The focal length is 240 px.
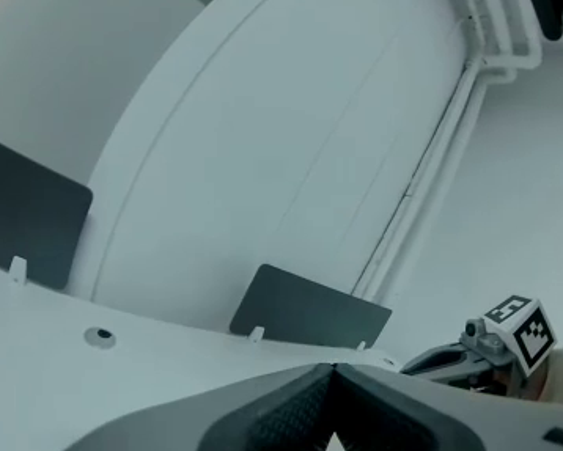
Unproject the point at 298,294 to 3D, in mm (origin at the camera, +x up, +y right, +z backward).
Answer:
(-231, 51, -771)

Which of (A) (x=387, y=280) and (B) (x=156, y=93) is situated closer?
(B) (x=156, y=93)

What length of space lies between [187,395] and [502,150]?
6.102ft

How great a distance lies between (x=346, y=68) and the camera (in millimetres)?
783

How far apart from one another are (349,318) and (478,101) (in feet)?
5.598

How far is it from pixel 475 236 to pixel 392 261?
1.617 ft

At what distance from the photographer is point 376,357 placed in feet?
3.358

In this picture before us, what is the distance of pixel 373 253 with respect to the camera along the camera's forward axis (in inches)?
42.99

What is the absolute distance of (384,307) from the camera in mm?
1106

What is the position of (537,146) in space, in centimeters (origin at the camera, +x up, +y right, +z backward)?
(53.6, 147.1, -89.8)

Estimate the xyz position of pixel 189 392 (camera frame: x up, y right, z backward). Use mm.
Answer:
(-321, -196, -404)

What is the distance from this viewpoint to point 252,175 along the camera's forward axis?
0.727 metres

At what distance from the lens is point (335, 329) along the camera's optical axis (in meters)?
0.911

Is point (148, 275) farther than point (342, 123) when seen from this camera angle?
No

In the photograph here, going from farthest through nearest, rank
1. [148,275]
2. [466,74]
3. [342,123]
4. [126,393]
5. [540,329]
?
[466,74] → [342,123] → [148,275] → [126,393] → [540,329]

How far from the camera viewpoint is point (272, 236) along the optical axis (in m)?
0.808

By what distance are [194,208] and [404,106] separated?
1003 mm

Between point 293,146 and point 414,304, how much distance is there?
102.4cm

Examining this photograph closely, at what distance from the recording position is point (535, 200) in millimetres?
826

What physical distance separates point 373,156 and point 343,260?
470 millimetres

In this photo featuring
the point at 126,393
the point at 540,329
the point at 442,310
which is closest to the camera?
the point at 540,329

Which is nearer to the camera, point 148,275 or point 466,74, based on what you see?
point 148,275

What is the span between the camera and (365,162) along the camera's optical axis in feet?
3.076
